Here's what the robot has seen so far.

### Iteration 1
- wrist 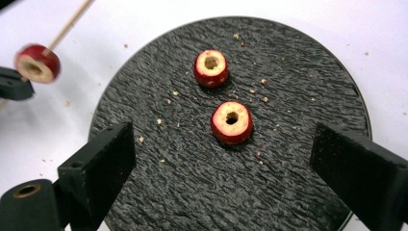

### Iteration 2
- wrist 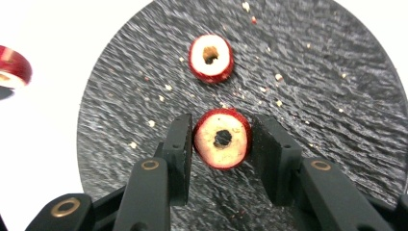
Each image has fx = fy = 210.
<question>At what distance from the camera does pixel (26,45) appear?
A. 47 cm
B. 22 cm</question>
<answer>B.</answer>
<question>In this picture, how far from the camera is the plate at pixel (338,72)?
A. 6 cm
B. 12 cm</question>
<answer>B.</answer>
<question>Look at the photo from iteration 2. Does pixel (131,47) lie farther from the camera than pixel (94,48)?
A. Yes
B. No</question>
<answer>B.</answer>
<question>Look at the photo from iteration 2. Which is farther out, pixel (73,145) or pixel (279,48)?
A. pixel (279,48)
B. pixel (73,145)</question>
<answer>B.</answer>
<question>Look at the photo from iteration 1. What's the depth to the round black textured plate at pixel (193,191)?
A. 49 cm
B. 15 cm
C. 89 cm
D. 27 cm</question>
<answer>B.</answer>
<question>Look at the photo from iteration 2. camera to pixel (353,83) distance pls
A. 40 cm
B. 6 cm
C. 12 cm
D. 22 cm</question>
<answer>C.</answer>
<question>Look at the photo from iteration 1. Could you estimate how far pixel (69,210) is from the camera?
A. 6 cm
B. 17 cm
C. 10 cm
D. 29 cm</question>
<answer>A.</answer>
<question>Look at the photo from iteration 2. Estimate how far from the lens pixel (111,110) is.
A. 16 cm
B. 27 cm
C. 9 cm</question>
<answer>A.</answer>
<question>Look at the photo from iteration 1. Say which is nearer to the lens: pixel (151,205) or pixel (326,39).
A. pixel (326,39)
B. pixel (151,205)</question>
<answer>B.</answer>
